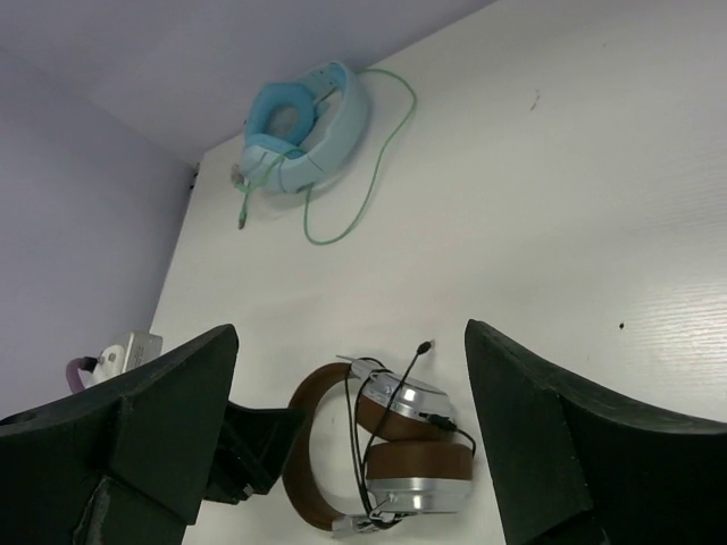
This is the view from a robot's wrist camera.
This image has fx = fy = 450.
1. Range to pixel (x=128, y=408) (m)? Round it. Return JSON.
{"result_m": 0.08}
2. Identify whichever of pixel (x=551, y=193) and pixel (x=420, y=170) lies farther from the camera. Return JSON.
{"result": "pixel (x=420, y=170)"}
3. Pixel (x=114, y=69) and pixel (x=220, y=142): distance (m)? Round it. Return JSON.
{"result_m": 0.21}
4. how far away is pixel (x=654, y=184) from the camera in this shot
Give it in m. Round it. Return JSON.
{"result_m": 0.35}
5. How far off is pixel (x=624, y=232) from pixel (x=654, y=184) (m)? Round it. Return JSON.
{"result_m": 0.04}
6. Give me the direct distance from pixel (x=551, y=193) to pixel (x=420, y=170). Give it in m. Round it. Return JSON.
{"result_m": 0.16}
